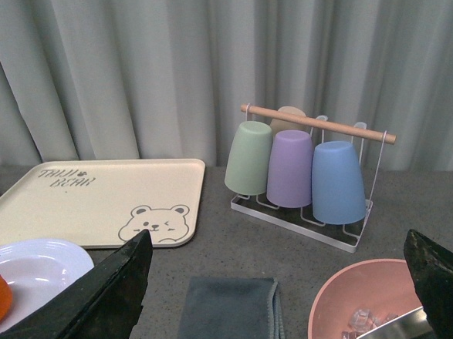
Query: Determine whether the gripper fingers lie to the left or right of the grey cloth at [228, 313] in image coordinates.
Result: Right
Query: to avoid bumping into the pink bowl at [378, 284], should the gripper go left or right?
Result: Left
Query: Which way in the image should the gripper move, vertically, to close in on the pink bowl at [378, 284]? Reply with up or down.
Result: Down
